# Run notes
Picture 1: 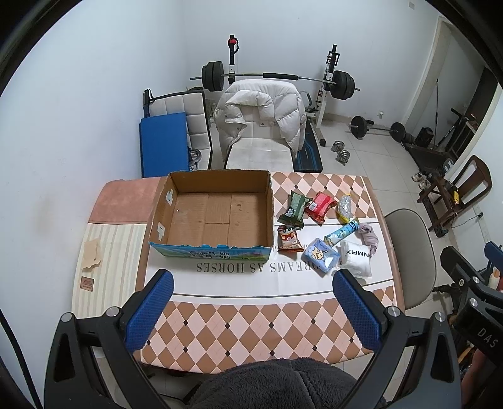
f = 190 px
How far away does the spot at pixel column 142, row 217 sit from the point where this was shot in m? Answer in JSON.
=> {"result_m": 0.62}
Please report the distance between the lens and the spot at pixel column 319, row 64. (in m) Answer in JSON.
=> {"result_m": 1.57}
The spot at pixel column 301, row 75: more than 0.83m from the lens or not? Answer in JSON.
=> {"result": true}
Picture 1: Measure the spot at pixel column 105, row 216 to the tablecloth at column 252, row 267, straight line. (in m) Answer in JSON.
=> {"result_m": 0.62}
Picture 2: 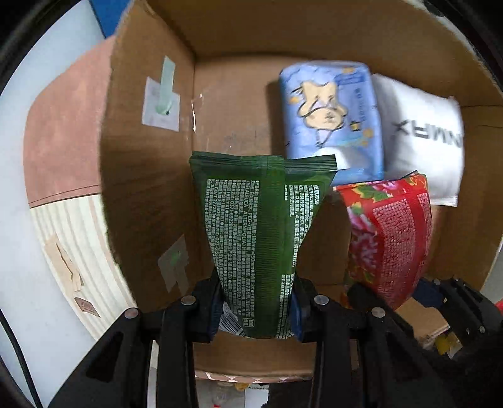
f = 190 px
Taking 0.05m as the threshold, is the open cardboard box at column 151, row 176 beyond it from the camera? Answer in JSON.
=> {"result": true}
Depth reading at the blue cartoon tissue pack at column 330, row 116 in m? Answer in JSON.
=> {"result_m": 0.11}
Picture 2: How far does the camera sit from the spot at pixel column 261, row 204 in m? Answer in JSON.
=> {"result_m": 0.08}
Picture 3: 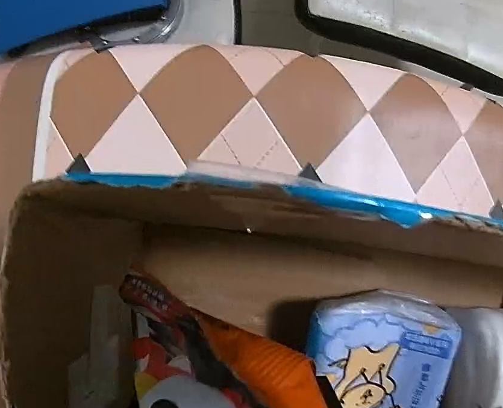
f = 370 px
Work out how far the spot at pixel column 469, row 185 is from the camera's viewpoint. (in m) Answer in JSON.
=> {"result_m": 0.19}
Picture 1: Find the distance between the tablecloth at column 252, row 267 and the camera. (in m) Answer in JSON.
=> {"result_m": 0.54}
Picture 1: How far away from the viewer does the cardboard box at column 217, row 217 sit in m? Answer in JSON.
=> {"result_m": 0.62}
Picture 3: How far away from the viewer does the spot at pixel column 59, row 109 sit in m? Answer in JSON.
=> {"result_m": 0.18}
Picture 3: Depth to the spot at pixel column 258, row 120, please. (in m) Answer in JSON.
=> {"result_m": 0.19}
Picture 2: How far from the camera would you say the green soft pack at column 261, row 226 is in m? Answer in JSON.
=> {"result_m": 0.08}
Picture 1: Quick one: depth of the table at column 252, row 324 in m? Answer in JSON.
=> {"result_m": 0.46}
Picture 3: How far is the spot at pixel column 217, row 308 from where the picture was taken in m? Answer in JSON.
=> {"result_m": 0.17}
